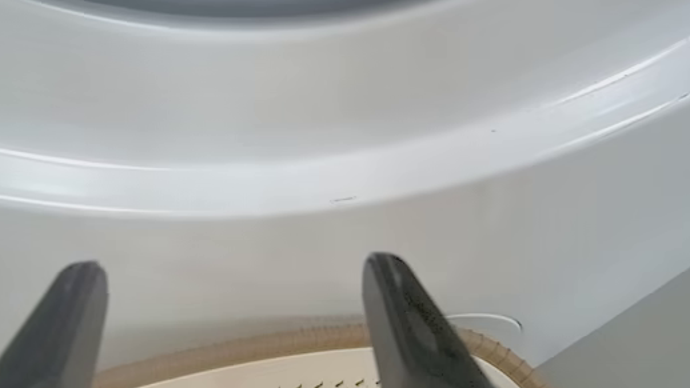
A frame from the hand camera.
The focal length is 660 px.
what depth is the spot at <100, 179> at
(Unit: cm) 22.1 centimeters
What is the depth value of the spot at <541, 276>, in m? 0.361 meters
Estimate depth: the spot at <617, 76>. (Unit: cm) 23.0 centimeters
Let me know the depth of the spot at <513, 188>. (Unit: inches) 10.8 inches
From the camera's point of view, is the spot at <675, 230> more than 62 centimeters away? no
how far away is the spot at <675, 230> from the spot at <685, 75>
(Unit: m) 0.136 meters
